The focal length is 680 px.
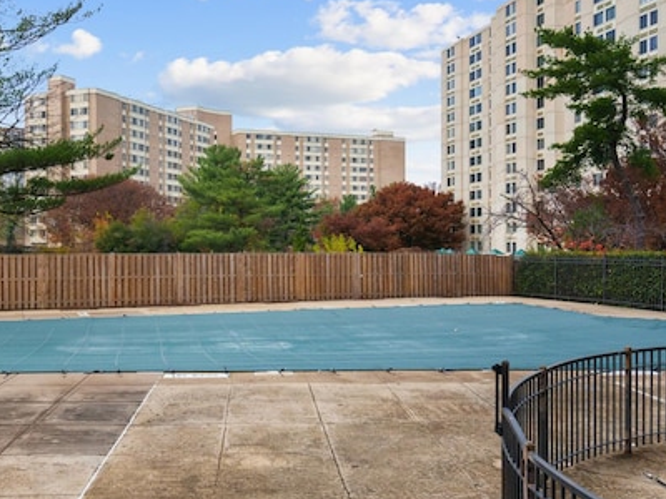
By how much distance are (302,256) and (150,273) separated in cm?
582

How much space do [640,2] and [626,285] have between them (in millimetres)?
43422

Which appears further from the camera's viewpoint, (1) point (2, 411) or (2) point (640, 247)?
(2) point (640, 247)

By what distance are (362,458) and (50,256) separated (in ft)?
61.0

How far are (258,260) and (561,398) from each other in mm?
18512

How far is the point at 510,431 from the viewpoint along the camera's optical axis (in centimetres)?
406

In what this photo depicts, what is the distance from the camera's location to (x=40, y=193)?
22591 mm

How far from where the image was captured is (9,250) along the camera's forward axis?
105 feet

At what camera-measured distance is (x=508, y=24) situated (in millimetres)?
74214

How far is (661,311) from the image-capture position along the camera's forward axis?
71.0ft

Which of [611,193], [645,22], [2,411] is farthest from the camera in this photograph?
[645,22]

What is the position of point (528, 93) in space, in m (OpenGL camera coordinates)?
(7.73, 6.22, -28.23)

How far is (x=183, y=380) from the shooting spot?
1006 cm

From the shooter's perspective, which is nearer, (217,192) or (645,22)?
(217,192)

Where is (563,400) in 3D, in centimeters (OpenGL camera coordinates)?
(242, -160, -748)

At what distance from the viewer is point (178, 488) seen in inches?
212

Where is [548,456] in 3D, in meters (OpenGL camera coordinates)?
(1.81, -1.76, -5.97)

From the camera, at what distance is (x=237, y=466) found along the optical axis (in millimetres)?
5990

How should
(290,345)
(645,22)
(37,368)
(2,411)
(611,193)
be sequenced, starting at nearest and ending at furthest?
(2,411)
(37,368)
(290,345)
(611,193)
(645,22)

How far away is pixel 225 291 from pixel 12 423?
17.2m

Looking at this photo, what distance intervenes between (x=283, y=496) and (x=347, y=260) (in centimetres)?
2140

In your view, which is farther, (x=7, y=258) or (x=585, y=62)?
(x=585, y=62)

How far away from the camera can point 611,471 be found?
6343 mm
